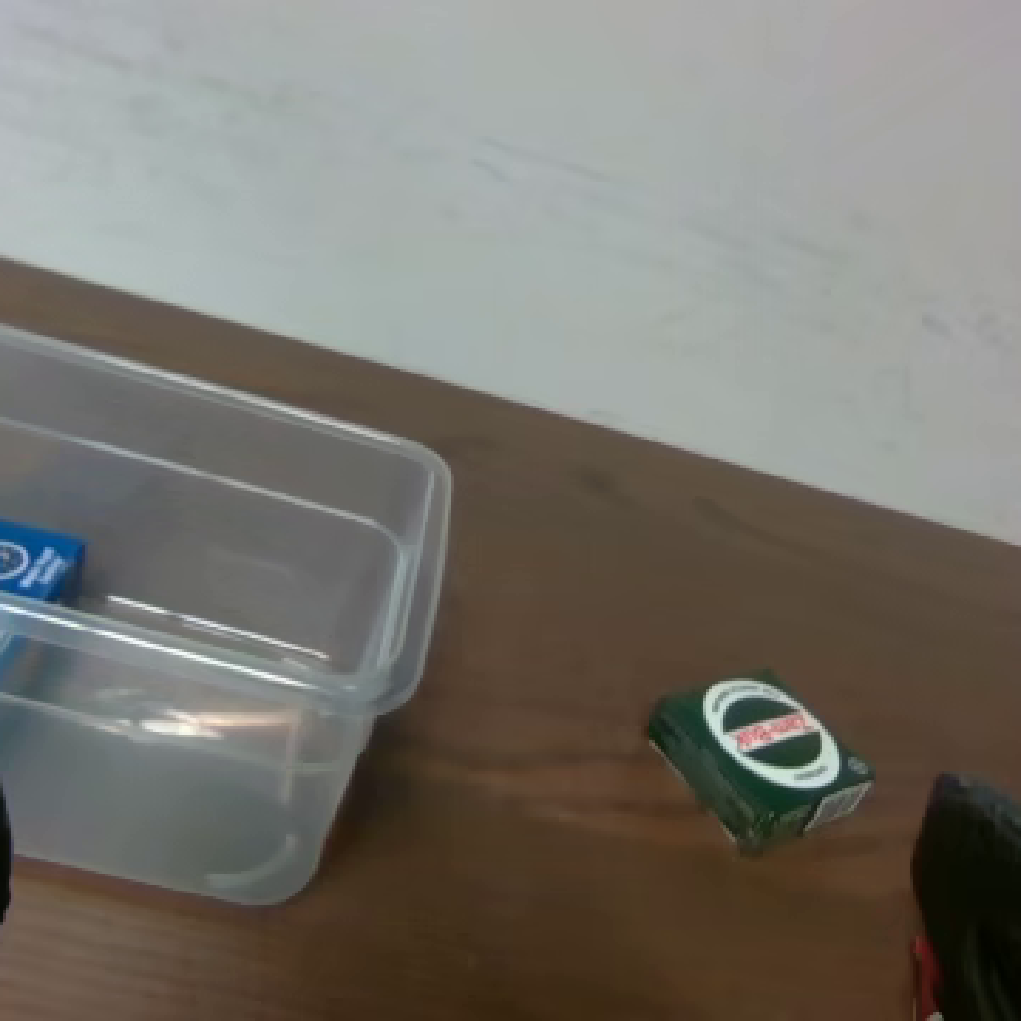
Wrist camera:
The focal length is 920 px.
4 centimetres wide hole, the small green box at column 761, row 761 pass or not
Yes or no?

No

What's the depth to the small green box at column 761, row 761?

Around 33.9 centimetres.

